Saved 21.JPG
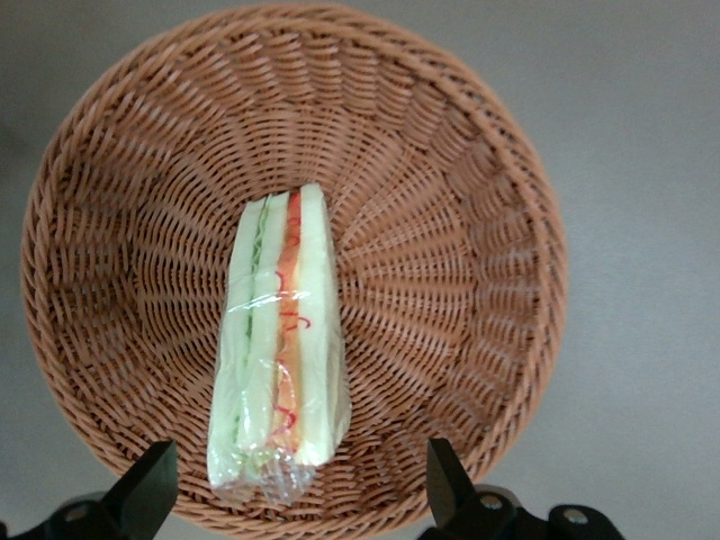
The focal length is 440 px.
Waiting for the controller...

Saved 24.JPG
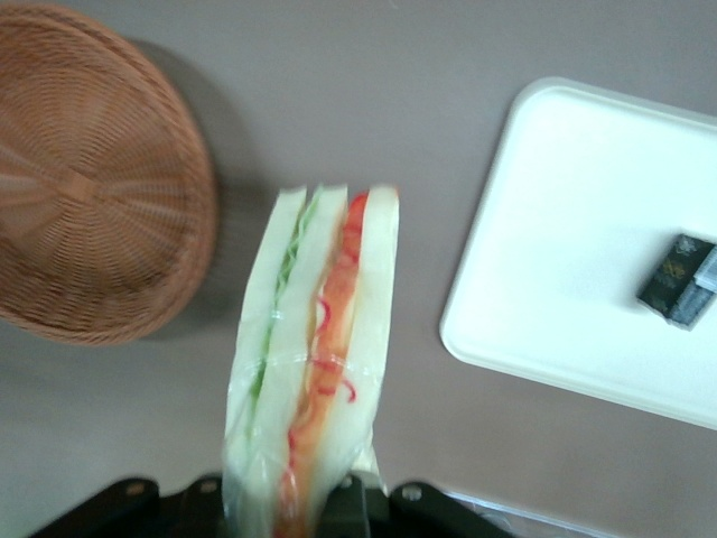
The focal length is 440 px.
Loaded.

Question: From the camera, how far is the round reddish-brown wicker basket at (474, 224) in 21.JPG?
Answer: 25.8 cm.

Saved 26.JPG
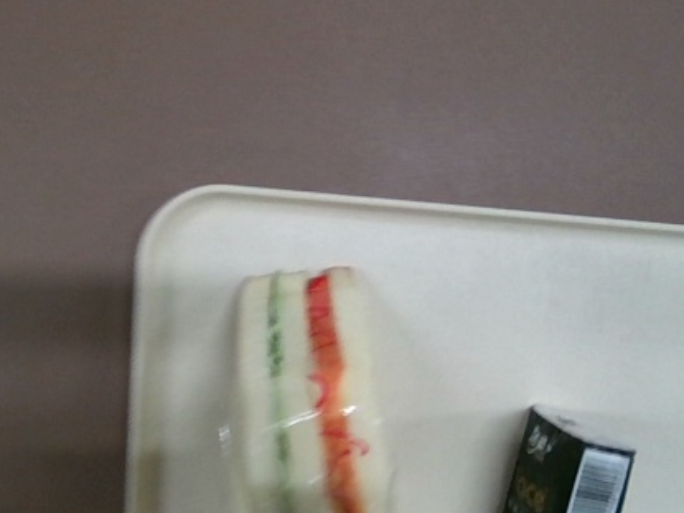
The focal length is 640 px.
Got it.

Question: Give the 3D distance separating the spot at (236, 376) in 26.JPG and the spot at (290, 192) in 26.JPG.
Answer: approx 8.4 cm

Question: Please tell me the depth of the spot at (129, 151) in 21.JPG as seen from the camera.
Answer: Estimated at 24.3 cm.

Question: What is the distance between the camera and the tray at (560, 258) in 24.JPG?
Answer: Depth: 40.6 cm.

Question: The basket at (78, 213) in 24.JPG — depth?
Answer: Roughly 42.2 cm.

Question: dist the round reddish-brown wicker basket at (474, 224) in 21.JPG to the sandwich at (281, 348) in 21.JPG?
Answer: They're about 13.7 cm apart.

